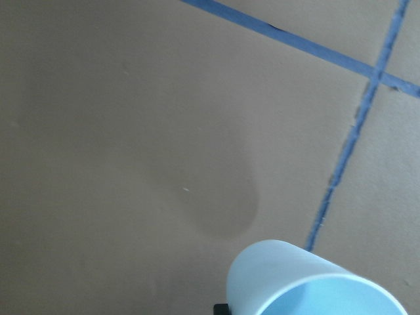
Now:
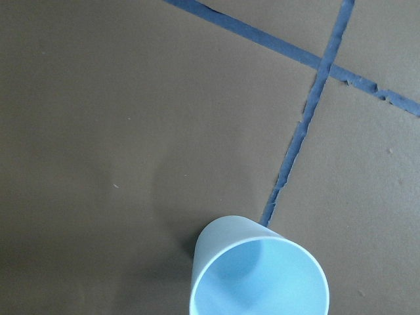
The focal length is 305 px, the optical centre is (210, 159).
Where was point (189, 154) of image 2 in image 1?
[253, 158]
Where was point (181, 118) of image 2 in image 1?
[246, 126]
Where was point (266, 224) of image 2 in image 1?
[320, 221]
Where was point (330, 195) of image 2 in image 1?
[380, 192]
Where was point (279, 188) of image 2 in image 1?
[333, 187]
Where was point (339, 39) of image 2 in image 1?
[389, 49]
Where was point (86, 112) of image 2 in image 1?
[164, 123]
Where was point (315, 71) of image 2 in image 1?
[368, 79]
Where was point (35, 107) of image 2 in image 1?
[121, 120]
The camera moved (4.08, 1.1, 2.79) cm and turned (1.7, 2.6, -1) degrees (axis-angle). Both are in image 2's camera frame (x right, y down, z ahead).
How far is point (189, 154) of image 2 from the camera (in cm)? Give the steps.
Same point in image 1: (253, 158)
Lens distortion: small
Corrected for the turn = (253, 158) rotated by (-1.7, -2.6, 1) degrees = (239, 168)
Shift in x = 239 − 189 = 50 px
Pixels from centre = 239 − 210 = 29 px
Depth = (focal length × move right − pixels from centre × move ahead) / shift = (305 × 4.08 − 29 × 2.79) / 50 = (1244.4 − 80.91) / 50 = 1163.49 / 50 = 23.3 cm
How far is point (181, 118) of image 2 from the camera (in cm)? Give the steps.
Same point in image 1: (246, 126)
Lens distortion: small
Corrected for the turn = (246, 126) rotated by (-1.7, -2.6, 1) degrees = (232, 136)
Shift in x = 232 − 181 = 51 px
Pixels from centre = 232 − 210 = 22 px
Depth = (focal length × move right − pixels from centre × move ahead) / shift = (305 × 4.08 − 22 × 2.79) / 51 = (1244.4 − 61.38) / 51 = 1183.02 / 51 = 23.2 cm
